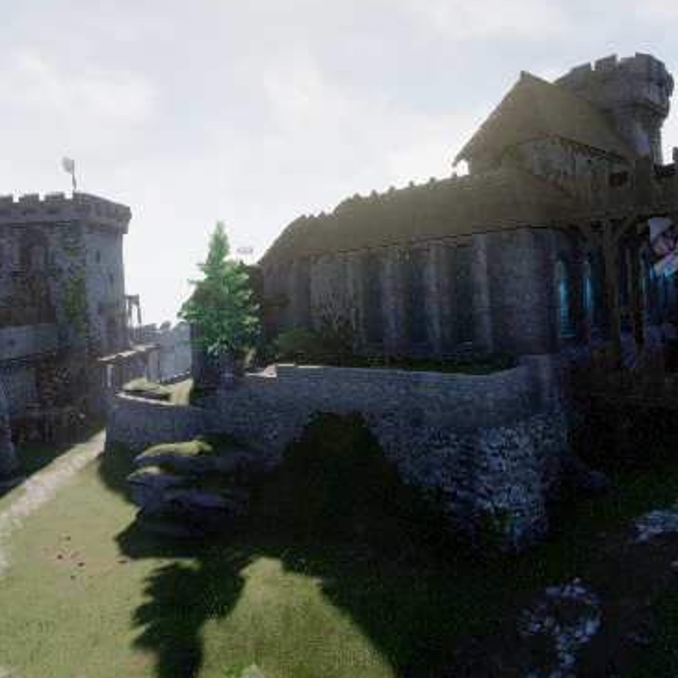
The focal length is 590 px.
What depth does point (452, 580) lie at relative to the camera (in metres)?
21.0

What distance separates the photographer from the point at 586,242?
97.8ft

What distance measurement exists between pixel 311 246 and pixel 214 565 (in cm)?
1806

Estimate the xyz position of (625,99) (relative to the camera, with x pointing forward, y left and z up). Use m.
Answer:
(42.62, -22.50, 18.87)

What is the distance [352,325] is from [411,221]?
22.9 ft

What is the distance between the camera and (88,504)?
38788 millimetres

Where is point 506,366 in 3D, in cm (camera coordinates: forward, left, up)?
(2519, -730, -112)

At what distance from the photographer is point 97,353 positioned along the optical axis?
67151 millimetres

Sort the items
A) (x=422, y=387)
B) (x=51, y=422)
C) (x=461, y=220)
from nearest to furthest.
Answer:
1. (x=422, y=387)
2. (x=461, y=220)
3. (x=51, y=422)

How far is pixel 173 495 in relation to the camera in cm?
3215

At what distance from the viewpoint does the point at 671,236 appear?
80.8ft

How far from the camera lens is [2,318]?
2160 inches

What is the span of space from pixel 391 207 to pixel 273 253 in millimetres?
14113

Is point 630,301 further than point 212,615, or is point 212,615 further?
point 630,301

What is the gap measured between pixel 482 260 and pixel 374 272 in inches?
296

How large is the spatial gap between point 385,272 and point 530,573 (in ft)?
55.5

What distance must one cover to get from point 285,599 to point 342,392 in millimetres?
9319

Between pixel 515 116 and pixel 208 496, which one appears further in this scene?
pixel 515 116

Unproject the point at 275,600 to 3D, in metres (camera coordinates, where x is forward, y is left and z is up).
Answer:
(22.59, 2.04, -9.11)

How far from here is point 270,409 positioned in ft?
109

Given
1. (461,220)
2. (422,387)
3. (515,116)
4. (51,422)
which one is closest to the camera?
(422,387)

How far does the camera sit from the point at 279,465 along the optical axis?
3182 cm

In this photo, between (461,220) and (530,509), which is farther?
(461,220)
